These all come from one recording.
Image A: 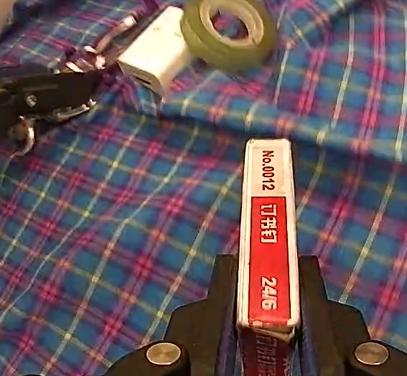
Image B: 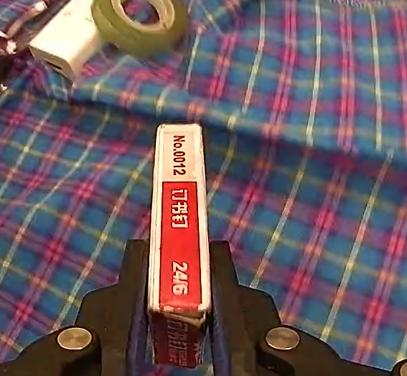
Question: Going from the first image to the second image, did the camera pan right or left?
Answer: right

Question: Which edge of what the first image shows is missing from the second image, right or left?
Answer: left

